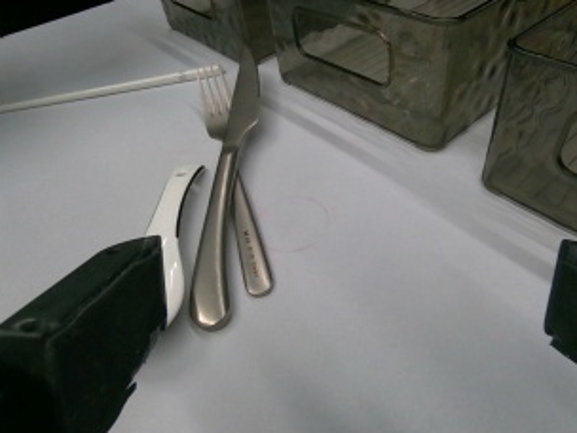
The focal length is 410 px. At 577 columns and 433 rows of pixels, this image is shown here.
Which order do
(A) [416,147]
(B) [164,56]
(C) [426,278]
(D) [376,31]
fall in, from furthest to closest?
(B) [164,56], (A) [416,147], (D) [376,31], (C) [426,278]

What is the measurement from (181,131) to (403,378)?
0.222 metres

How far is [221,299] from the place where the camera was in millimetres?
187

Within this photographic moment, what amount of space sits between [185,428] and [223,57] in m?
0.307

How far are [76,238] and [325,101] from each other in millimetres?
181

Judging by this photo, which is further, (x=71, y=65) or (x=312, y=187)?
(x=71, y=65)

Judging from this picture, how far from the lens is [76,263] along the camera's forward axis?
0.223 m

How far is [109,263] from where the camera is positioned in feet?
0.247

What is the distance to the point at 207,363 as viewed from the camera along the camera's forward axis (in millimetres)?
170

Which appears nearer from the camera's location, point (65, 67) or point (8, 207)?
point (8, 207)

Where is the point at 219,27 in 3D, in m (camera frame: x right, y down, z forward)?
(-0.057, -0.157, 0.347)

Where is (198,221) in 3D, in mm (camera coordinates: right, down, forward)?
(-49, 3, 230)

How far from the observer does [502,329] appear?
158 mm

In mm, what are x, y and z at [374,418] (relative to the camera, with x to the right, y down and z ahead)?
(31, 72, 144)

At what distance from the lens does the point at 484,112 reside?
251 millimetres

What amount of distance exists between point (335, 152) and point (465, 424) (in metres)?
0.162

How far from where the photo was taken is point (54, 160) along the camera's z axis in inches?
11.67

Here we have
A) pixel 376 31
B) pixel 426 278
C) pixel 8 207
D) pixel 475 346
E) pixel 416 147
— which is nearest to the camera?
pixel 475 346

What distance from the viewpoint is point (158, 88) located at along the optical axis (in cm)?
34.8

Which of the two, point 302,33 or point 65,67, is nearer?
point 302,33

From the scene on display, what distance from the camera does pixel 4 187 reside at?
0.932 ft

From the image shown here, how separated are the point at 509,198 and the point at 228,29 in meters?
0.253

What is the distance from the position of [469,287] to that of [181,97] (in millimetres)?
259
